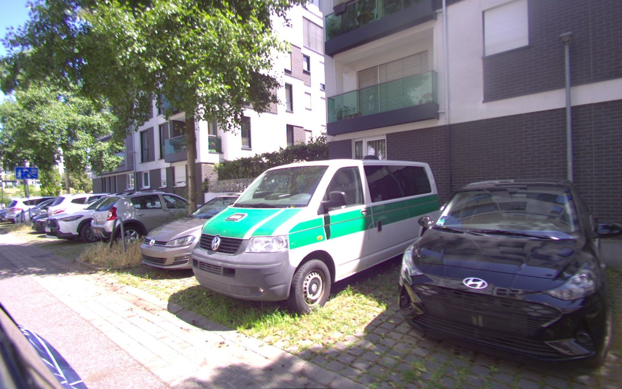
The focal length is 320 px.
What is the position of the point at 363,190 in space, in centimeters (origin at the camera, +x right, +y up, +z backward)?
(86, 4, -479)

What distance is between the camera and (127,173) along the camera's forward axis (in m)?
25.1

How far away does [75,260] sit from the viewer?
772 cm

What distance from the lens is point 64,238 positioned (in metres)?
10.3

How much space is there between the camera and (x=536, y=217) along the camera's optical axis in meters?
4.02

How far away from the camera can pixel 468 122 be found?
9173 mm

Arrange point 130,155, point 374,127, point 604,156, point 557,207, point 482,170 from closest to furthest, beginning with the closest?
point 557,207, point 604,156, point 482,170, point 374,127, point 130,155

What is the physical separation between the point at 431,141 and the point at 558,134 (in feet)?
9.90

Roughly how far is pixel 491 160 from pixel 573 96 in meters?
2.20

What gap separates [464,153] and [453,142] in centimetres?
45

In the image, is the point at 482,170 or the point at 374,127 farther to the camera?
the point at 374,127

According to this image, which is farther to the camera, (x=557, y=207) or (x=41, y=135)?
(x=41, y=135)

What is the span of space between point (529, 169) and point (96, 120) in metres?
19.5

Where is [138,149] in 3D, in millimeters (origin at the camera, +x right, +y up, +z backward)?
(-12337, 3157, -23717)

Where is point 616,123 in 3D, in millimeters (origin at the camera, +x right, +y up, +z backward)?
(6831, 1491, -7120)

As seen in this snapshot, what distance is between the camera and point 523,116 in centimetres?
818

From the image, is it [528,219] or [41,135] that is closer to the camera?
[528,219]

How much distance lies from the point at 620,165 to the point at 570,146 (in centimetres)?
99

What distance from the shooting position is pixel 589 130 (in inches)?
290

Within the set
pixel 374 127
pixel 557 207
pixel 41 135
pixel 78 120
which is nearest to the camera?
pixel 557 207

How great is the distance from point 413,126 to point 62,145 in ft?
56.2

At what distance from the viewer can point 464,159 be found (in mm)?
9321

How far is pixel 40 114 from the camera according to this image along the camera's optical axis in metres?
14.6
